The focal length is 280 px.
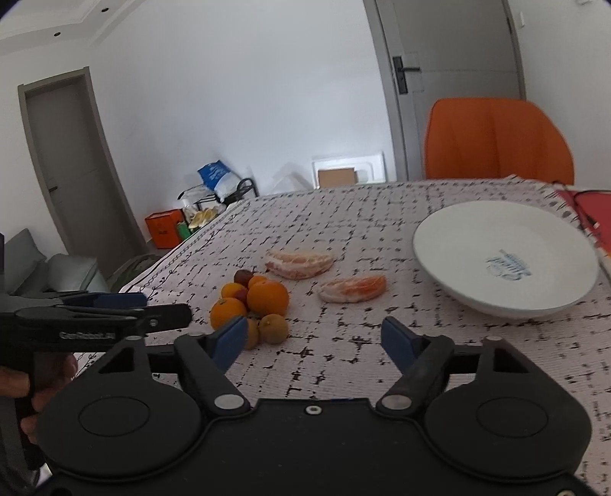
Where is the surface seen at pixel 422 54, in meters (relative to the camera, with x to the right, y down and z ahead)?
(0.606, -1.100, 1.222)

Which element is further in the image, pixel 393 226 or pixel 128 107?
pixel 128 107

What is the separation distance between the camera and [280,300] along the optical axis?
0.27 meters

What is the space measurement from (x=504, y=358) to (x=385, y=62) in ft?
5.57

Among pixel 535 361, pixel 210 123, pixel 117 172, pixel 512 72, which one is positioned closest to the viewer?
pixel 535 361

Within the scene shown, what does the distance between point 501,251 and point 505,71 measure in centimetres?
158.4

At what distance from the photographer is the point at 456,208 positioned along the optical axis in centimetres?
31.1

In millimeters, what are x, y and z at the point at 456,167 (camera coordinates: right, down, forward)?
(363, -217, 640)

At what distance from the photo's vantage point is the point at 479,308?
7.53 inches

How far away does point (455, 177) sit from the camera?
64.2cm

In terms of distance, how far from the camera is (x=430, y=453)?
40 millimetres

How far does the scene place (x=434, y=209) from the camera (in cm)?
39.3

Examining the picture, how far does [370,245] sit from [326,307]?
0.11m

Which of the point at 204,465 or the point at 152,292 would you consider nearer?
the point at 204,465

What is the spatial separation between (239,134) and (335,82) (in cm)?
76.3

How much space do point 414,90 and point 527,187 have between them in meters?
1.26

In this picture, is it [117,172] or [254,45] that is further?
[117,172]

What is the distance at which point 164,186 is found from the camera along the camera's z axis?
2250 mm

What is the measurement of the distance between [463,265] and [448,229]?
0.166ft

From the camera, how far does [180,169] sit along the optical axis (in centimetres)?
212.0

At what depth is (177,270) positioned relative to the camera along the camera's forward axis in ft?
1.32

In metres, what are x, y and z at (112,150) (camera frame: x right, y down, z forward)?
(-1.984, -1.002, 2.160)

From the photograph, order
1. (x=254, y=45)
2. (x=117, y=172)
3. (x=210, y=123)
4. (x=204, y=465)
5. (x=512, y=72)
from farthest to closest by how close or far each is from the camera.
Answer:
(x=117, y=172) > (x=210, y=123) > (x=254, y=45) > (x=512, y=72) > (x=204, y=465)
